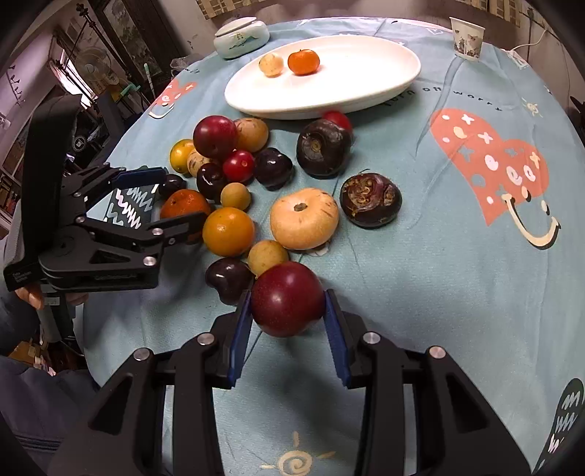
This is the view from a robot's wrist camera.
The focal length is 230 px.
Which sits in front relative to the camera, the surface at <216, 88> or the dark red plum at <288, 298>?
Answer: dark red plum at <288, 298>
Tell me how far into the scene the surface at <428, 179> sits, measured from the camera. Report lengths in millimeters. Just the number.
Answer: 149
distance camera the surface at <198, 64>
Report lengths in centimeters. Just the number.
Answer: 41.8
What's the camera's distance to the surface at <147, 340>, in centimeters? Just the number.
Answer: 15.7
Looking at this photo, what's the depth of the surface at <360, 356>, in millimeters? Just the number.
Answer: 69
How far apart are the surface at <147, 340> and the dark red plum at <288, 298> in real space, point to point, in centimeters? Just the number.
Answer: 15.3
